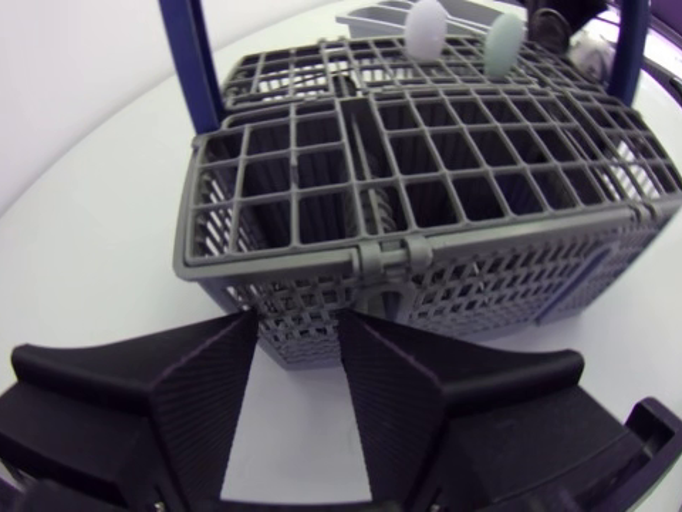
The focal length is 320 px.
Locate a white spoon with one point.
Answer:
(428, 26)

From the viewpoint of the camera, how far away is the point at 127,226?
254 mm

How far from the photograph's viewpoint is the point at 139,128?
35.5 cm

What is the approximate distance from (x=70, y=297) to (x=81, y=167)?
230mm

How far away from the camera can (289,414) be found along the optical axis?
165 millimetres

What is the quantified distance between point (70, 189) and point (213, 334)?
0.406m

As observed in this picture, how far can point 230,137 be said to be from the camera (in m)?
0.113

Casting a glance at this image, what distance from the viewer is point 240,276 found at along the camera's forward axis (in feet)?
0.268

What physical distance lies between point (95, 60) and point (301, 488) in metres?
0.598

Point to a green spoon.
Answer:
(503,43)

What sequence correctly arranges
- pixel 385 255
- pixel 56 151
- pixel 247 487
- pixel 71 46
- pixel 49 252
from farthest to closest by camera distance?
pixel 56 151 > pixel 71 46 > pixel 49 252 > pixel 247 487 > pixel 385 255

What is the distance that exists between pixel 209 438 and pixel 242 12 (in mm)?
701

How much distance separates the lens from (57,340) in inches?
7.44

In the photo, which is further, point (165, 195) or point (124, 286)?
point (165, 195)

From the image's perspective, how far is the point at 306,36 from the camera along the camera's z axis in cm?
47.3

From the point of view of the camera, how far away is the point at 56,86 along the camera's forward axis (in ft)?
0.969

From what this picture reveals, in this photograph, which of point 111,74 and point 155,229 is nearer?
point 155,229

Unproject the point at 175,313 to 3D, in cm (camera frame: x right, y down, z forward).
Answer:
(-11.5, 4.2, 20.3)

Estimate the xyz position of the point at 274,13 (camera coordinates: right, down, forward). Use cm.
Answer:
(-12.8, -52.9, 54.9)
